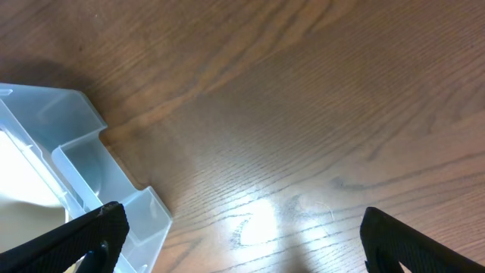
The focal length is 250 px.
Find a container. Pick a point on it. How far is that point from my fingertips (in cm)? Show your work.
Where the fingertips would meet: at (239, 225), depth ≈ 9.5 cm
Container: at (53, 124), depth ≈ 27.6 cm
Forward = object depth − fingertip depth = 27.6 − 9.5 = 18.1 cm
Right of the fingertips ≈ -21.2 cm
Down from the fingertips ≈ -4.7 cm
Straight-line distance = √(forward² + right² + down²) = √(18.1² + (-21.2)² + (-4.7)²) = 28.3 cm
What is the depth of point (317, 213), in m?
0.338
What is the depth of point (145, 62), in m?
0.319
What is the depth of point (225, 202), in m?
0.348
